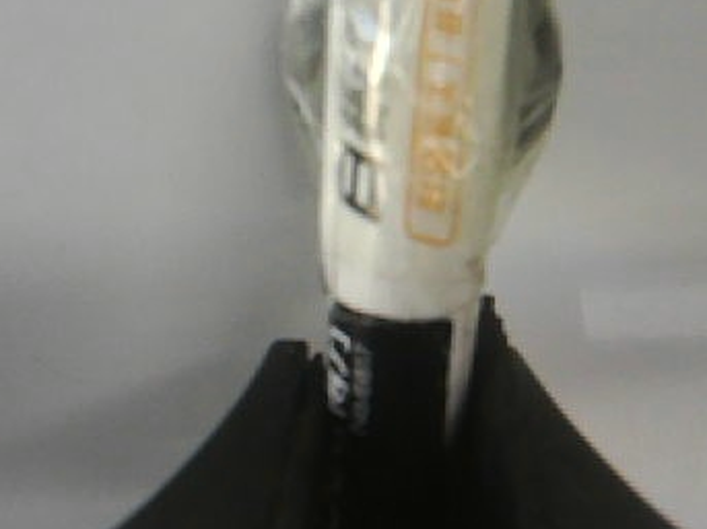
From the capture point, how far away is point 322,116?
10.3 cm

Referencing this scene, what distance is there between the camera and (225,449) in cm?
9.6

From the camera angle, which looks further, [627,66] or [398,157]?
[627,66]

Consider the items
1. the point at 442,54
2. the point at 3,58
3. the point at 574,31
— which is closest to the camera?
the point at 442,54

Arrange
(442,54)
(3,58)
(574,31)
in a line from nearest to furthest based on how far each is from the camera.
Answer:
(442,54), (3,58), (574,31)

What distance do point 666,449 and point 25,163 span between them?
0.111 meters

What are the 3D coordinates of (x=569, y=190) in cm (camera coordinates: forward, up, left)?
(14.7, 1.1, -3.2)

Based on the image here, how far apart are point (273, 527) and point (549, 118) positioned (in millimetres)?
52

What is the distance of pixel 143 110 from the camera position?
0.125 metres

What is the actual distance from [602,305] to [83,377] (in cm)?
7.8

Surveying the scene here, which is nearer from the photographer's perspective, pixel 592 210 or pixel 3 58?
pixel 3 58

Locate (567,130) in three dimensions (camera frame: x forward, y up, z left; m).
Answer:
(0.143, 0.019, -0.031)

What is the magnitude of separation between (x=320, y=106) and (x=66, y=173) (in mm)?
42

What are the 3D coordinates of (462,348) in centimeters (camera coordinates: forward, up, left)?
(10.6, -0.9, -1.1)

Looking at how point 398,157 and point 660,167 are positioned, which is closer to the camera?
point 398,157

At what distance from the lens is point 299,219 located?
14.0cm

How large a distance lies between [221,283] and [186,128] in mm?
25

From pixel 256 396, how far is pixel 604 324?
70 millimetres

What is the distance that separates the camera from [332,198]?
0.336ft

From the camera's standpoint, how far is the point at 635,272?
15.4cm

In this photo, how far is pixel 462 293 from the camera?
10.3cm

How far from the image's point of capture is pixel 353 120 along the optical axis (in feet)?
0.318

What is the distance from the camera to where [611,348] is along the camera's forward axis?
160mm
